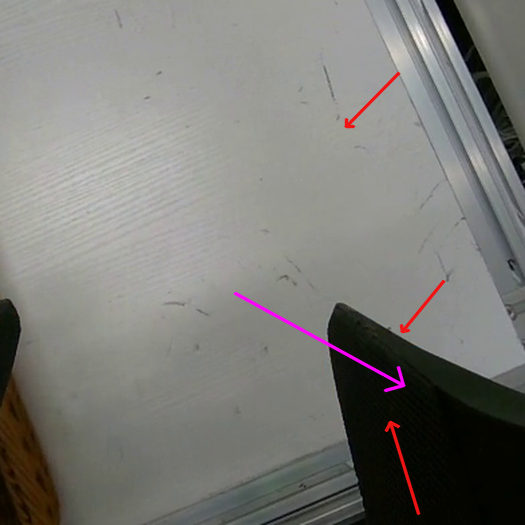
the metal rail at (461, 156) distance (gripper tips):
35 centimetres
